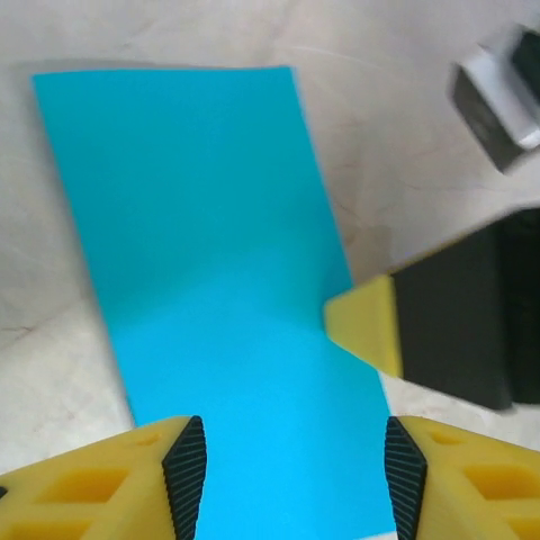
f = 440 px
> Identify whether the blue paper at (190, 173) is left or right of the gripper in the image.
Left.
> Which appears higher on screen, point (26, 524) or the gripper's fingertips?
The gripper's fingertips.
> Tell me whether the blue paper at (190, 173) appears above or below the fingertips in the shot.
Above.
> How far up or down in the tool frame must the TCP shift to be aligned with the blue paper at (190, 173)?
Up by 3.6 cm.
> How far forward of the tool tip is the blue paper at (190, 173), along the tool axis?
About 8.5 cm.
